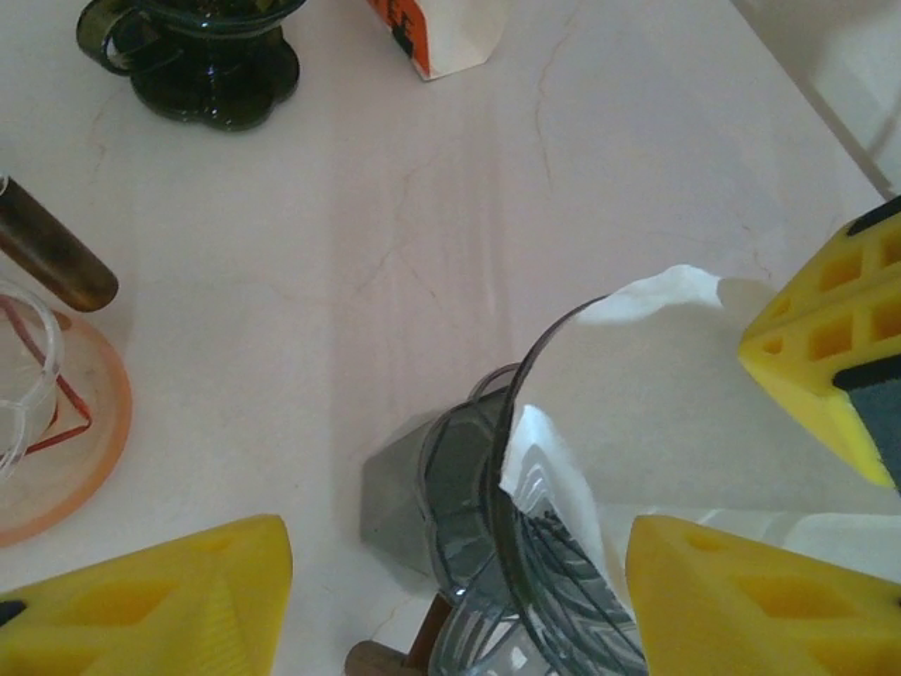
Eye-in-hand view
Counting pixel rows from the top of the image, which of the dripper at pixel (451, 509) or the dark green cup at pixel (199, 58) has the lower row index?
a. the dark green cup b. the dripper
a
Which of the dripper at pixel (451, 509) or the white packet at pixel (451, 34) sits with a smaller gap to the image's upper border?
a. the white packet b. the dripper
a
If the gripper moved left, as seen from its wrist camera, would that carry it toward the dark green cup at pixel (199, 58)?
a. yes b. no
a
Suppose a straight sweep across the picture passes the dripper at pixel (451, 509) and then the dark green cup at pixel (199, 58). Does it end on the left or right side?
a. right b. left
b
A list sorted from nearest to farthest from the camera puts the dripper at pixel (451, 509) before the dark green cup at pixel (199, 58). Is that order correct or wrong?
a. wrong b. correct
b
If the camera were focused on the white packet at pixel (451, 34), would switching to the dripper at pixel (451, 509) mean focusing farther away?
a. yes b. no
b
